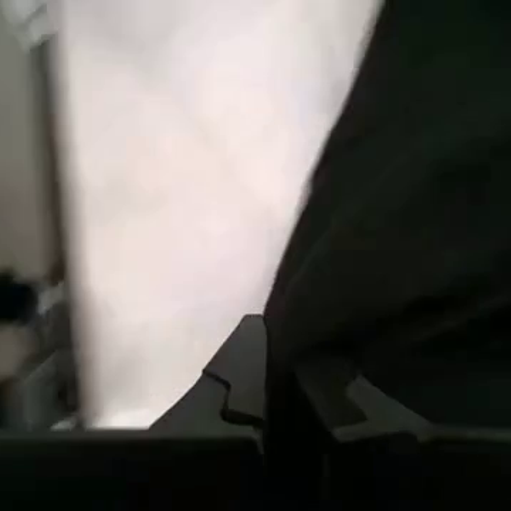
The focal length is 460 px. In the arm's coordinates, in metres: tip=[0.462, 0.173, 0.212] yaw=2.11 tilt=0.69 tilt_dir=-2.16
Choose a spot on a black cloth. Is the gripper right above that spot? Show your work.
Black cloth: at (295, 334)
Spot straight below the gripper: (345, 362)
Gap right in the image ≈ 0.010 m (measured parallel to the ground, though from here the point appears left of the landing spot)
Gap up in the image ≈ -0.001 m
Image right, in the arm's axes = (cos(yaw), sin(yaw)) = (cos(2.11), sin(2.11)) = (-0.513, 0.858)
Image up, in the arm's axes = (-sin(yaw), cos(yaw)) = (-0.858, -0.513)
Move = gap right · image right + gap up · image up = 0.010 · (-0.513, 0.858) + (-0.001) · (-0.858, -0.513) = (-0.004, 0.009) m
New position = tip + move = (0.462, 0.173) + (-0.004, 0.009) = (0.458, 0.182) m
Distance to move = √((-0.004)² + 0.009²) = 0.010 m
Lined up (within 0.02 m)? 0.010 < 0.02, so yes
